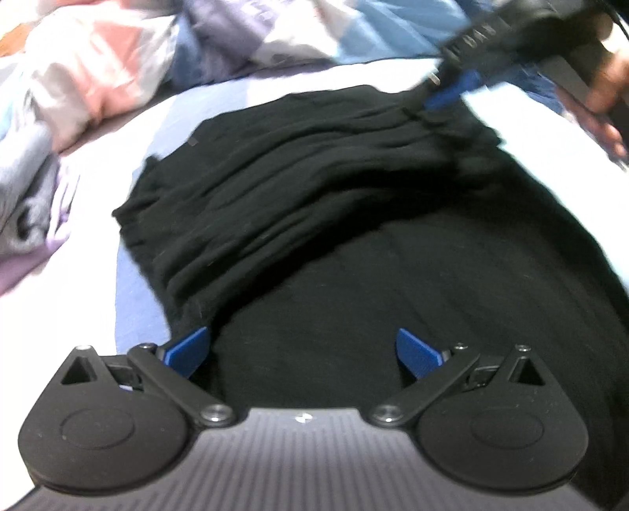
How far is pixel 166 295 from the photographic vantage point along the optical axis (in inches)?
7.32

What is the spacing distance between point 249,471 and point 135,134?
1.699 ft

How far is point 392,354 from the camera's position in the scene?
0.163 meters

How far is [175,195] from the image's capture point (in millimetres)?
228

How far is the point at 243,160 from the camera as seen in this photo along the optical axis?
0.746 ft

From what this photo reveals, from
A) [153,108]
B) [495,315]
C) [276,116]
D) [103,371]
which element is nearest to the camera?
[103,371]

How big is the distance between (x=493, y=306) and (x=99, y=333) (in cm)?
29.7

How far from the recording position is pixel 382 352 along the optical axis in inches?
6.48

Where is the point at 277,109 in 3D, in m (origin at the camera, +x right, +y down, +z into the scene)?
(-0.037, -0.191, 0.339)

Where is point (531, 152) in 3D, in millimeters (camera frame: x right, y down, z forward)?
(297, -141, 283)

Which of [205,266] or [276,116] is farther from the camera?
[276,116]

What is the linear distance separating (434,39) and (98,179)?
692mm

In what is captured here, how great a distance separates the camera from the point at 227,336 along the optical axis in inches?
7.08

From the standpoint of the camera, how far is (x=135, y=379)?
8.1 cm

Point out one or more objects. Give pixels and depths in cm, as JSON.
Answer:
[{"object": "black knit garment", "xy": [315, 220], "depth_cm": 19.8}]

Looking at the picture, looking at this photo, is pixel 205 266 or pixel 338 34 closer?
pixel 205 266

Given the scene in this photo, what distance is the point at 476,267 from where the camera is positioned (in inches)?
7.41

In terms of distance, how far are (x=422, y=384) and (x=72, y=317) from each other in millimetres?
273
